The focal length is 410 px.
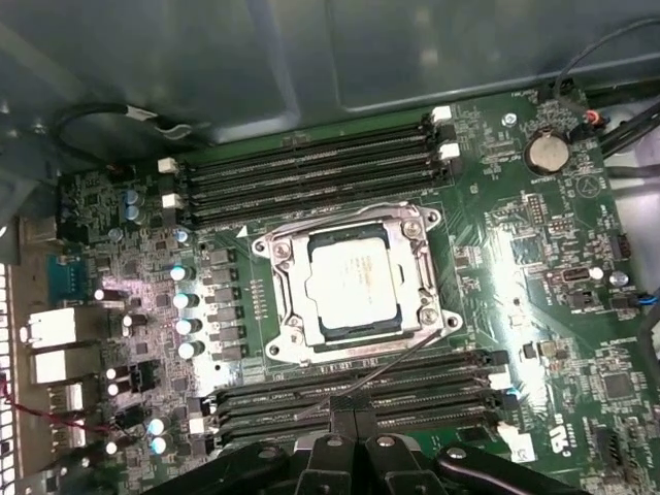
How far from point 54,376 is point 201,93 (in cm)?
15.3

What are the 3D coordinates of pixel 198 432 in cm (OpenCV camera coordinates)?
(-6.3, 8.8, 19.7)

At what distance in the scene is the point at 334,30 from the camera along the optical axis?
0.159 metres

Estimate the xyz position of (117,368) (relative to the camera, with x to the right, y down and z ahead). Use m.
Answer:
(-0.110, 0.061, 0.211)

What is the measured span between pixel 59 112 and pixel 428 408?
220mm

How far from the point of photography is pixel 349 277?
0.691 feet

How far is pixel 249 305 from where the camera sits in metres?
0.220

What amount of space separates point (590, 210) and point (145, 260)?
242 millimetres

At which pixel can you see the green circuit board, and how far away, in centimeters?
(536,258), 21.3 centimeters

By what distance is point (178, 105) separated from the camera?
196 millimetres

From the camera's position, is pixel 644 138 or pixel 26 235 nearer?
pixel 26 235

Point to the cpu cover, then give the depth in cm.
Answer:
(428,273), 21.1 cm

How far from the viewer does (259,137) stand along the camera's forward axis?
0.233m

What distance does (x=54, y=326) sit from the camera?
196 mm

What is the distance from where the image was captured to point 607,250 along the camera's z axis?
21.1cm

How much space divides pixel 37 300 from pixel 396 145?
20.4 cm

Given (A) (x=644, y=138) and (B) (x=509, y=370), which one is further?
(A) (x=644, y=138)

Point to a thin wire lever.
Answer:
(382, 369)

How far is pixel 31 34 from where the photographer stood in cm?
13.8
